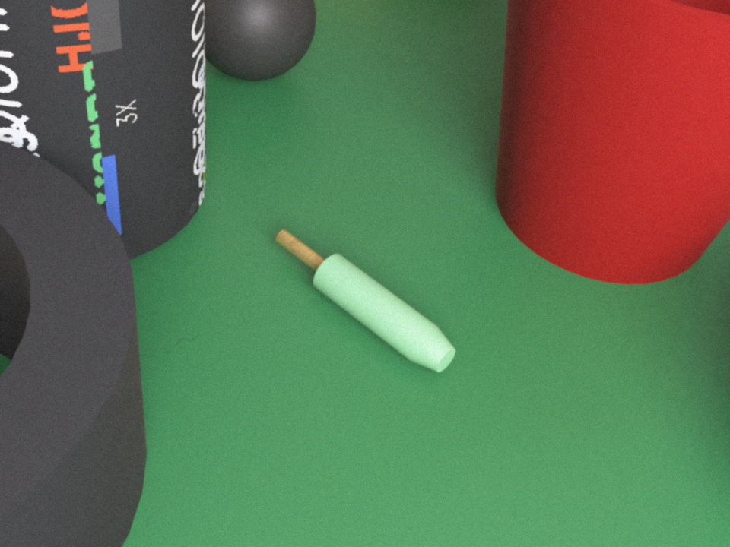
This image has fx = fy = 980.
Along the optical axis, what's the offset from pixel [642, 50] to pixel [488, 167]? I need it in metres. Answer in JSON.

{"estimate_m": 0.091}

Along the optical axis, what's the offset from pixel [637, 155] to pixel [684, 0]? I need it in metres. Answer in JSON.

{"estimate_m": 0.050}

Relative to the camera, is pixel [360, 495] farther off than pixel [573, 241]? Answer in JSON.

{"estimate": false}

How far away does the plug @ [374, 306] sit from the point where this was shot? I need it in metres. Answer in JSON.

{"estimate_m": 0.242}

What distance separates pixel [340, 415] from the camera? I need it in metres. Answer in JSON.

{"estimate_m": 0.229}

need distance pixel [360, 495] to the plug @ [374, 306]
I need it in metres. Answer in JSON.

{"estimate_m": 0.049}

